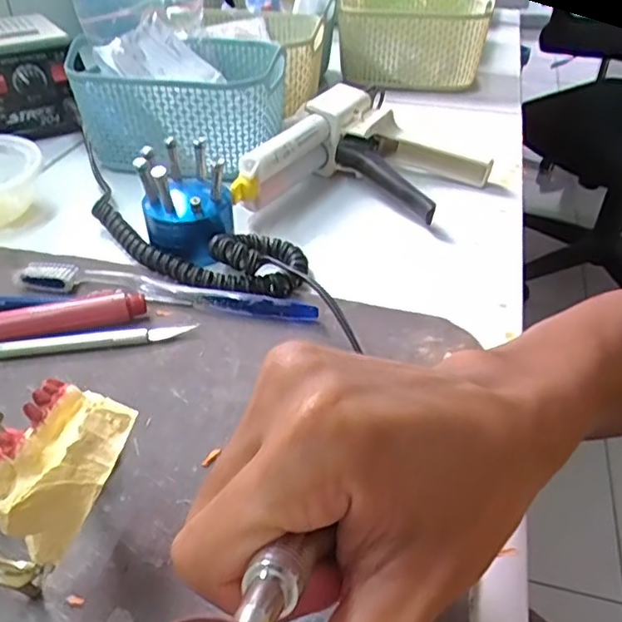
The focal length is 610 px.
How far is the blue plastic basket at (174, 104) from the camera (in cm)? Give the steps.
Edge pixels: (67, 80), (284, 95)
Physical span ≈ 18.7 cm
Span in pixels = √((284 − 67)² + (95 − 80)²) = 218 px
Distance from the camera = focal length × physical span / span in pixels = 610 × 18.7 / 218 = 52.3 cm
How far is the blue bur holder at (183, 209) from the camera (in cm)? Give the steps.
Edge pixels: (201, 138), (201, 266)
Physical span ≈ 8.4 cm
Span in pixels = 266 − 138 = 128 px
Distance from the camera = focal length × physical span / span in pixels = 610 × 8.4 / 128 = 40.0 cm
